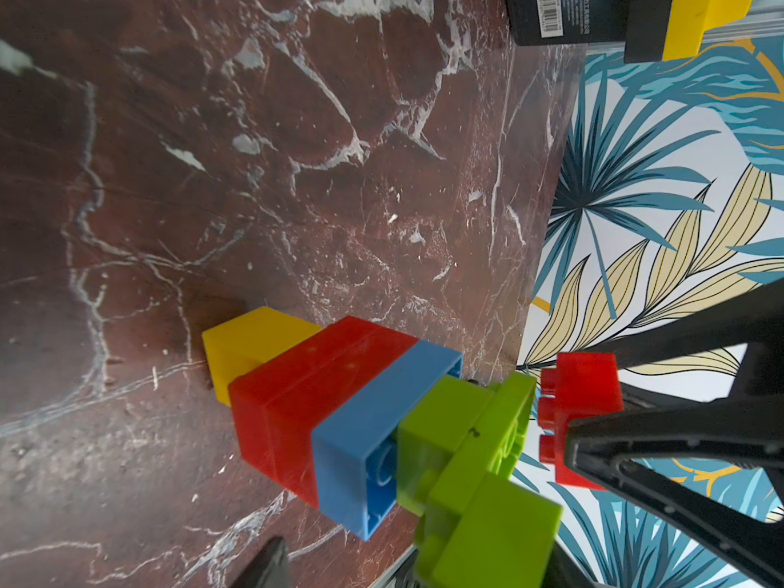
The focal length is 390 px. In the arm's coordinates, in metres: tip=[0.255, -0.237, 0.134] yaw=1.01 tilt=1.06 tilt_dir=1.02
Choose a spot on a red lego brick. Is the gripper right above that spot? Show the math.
Red lego brick: at (292, 392)
Where the gripper would land: (139, 404)
Offset right in the picture ≈ 0.019 m
Offset up in the picture ≈ 0.015 m
Picture right, in the arm's axes = (cos(yaw), sin(yaw)) = (cos(1.01), sin(1.01)) = (0.532, 0.847)
Picture up, in the arm's axes = (-sin(yaw), cos(yaw)) = (-0.847, 0.532)
Move = offset right * picture right + offset up * picture up = 0.019 * (0.532, 0.847) + 0.015 * (-0.847, 0.532) = (-0.003, 0.024) m
Goal = tip + move = (0.255, -0.237) + (-0.003, 0.024) = (0.252, -0.213) m
Distance to move = sqrt((-0.003)^2 + 0.024^2) = 0.024 m
Lined up (within 0.02 m)? 0.024 >= 0.02, so no
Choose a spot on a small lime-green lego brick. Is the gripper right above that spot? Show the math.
Small lime-green lego brick: at (483, 583)
Where the gripper would land: (139, 404)
Offset right in the picture ≈ -0.005 m (measured in the arm's xy plane; from this camera angle, the point appears right of the landing spot)
Offset up in the picture ≈ 0.010 m (measured in the arm's xy plane; from this camera angle, the point appears below the landing spot)
Picture right, in the arm's axes = (cos(yaw), sin(yaw)) = (cos(1.01), sin(1.01)) = (0.532, 0.847)
Picture up, in the arm's axes = (-sin(yaw), cos(yaw)) = (-0.847, 0.532)
Move = offset right * picture right + offset up * picture up = -0.005 * (0.532, 0.847) + 0.010 * (-0.847, 0.532) = (-0.011, 0.001) m
Goal = tip + move = (0.255, -0.237) + (-0.011, 0.001) = (0.244, -0.236) m
Distance to move = sqrt((-0.011)^2 + 0.001^2) = 0.011 m
Lined up (within 0.02 m)? 0.011 < 0.02, so yes
